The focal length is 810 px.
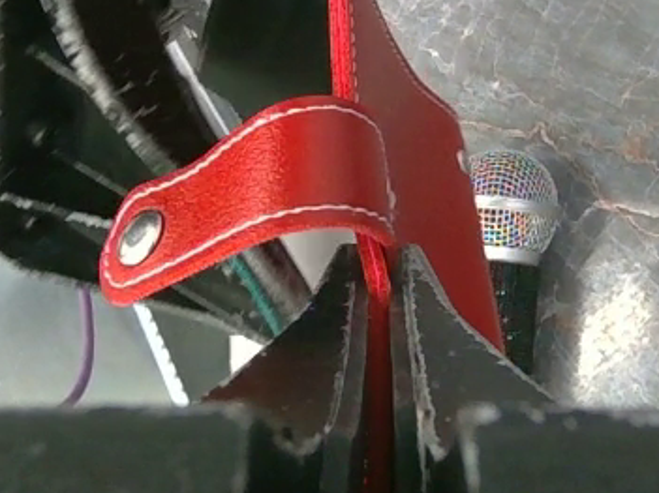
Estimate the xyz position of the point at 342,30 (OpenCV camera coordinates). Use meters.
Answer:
(0.002, -0.037, 0.137)

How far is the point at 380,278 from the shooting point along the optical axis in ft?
0.397

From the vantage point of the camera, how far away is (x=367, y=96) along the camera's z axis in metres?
0.144

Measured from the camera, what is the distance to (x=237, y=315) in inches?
7.53

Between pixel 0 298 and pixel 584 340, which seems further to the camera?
pixel 0 298

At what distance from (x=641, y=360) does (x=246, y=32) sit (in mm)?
214

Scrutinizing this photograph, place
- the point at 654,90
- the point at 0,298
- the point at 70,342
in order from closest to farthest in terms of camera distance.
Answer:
1. the point at 654,90
2. the point at 70,342
3. the point at 0,298

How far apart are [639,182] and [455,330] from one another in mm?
265

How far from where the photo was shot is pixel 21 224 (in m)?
0.186

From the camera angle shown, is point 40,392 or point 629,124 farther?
point 40,392

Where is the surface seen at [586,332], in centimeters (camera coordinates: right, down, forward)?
(11.0, 3.6, 34.4)

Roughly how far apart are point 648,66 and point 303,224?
278 millimetres

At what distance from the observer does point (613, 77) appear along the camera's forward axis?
348 millimetres

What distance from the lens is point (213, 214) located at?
11.8 cm

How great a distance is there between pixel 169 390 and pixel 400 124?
383mm

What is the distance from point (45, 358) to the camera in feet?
1.987

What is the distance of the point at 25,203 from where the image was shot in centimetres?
17.4

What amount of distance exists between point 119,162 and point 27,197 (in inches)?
0.80

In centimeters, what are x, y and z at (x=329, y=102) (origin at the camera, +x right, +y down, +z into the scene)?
(0.0, -2.2, 12.0)

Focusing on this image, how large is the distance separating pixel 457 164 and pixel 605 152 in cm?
18.3

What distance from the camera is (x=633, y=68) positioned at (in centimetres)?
34.2

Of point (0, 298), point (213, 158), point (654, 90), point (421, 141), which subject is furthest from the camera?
point (0, 298)

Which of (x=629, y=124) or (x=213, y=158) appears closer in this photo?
(x=213, y=158)
